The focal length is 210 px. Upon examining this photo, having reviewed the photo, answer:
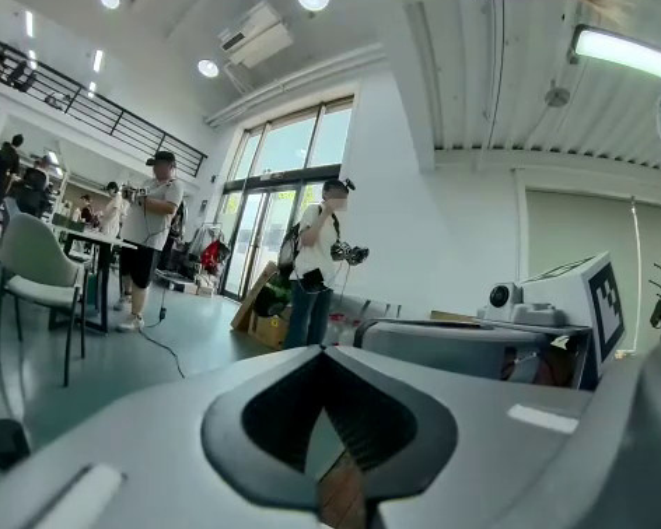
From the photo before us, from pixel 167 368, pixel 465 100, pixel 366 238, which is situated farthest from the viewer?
pixel 366 238

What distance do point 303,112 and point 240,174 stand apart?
7.109ft

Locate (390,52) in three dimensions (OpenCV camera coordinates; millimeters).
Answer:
(418, -1402, 983)

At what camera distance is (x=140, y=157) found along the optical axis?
358.0cm

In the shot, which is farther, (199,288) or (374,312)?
(199,288)

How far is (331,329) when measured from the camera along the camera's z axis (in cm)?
208.5

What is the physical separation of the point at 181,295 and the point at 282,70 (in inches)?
216.82

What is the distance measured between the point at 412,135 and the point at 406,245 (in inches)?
48.04

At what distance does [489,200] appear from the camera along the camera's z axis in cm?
201.0

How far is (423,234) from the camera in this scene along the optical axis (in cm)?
232.4

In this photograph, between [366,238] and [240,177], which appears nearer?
[366,238]

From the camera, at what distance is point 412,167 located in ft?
8.112

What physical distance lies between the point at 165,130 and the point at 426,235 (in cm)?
651.2

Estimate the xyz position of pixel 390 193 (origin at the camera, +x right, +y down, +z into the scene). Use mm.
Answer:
(773, -903, 2572)

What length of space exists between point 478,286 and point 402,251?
917mm

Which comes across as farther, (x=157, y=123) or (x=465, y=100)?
(x=157, y=123)

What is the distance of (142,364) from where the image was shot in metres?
1.058

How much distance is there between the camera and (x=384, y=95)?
9.182 feet

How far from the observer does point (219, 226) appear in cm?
408.8

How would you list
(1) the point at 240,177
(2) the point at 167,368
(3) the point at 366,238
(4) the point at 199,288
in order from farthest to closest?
(1) the point at 240,177 → (4) the point at 199,288 → (3) the point at 366,238 → (2) the point at 167,368

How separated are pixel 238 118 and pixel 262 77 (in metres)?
1.293

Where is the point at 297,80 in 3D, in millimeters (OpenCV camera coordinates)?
(-671, -3869, 3456)

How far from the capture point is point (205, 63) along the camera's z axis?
303.1cm
